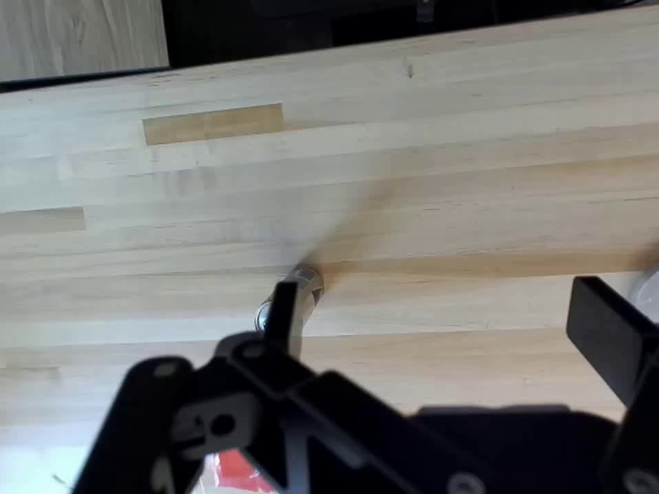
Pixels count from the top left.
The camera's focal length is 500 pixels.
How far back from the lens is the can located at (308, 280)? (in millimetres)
About 628 mm
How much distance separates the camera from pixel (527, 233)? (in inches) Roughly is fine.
About 24 in
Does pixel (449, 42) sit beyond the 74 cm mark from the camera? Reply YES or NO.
NO
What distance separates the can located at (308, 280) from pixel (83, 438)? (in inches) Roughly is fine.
About 18 in
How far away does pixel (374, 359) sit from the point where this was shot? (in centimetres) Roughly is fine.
About 67 cm
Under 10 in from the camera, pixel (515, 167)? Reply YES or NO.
NO
